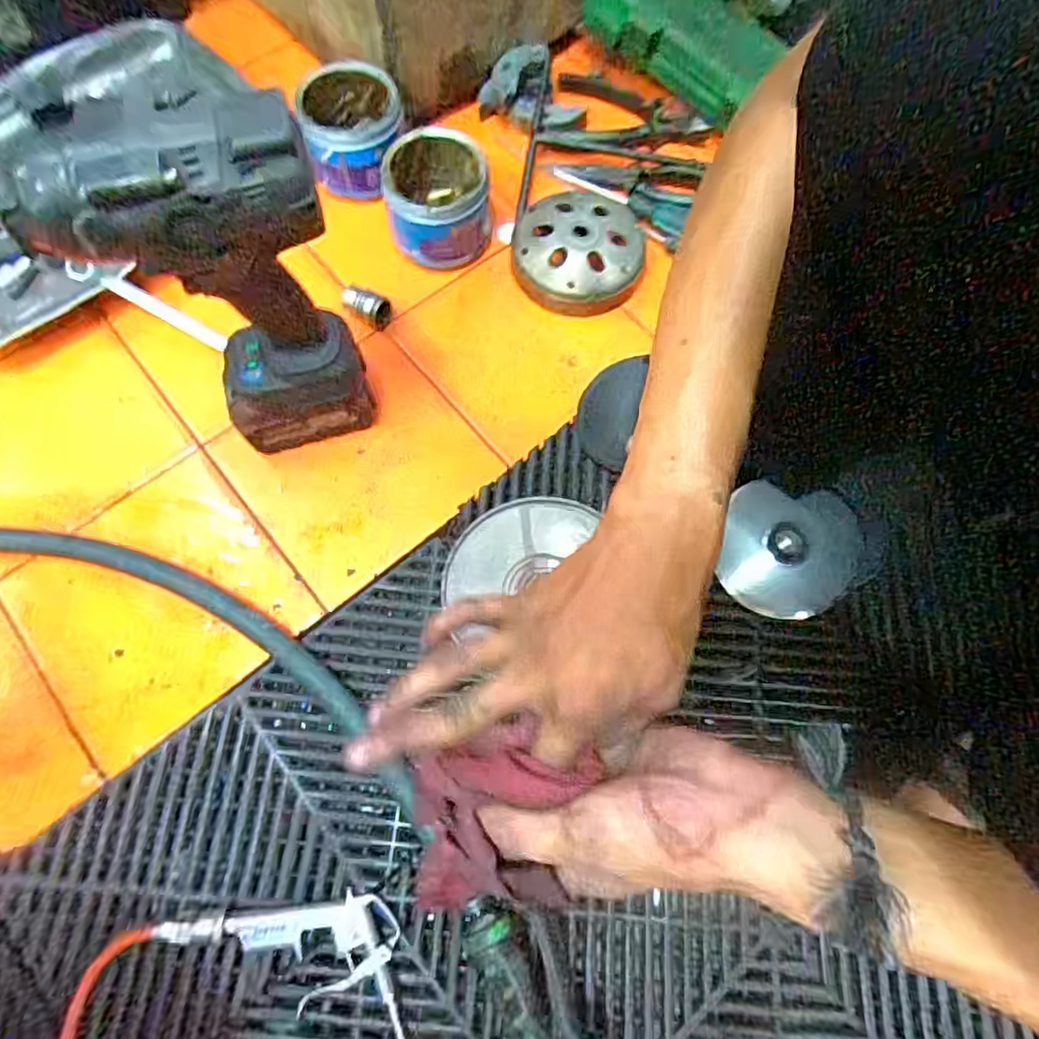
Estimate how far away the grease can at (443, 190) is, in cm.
58.8
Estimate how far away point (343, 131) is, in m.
0.578
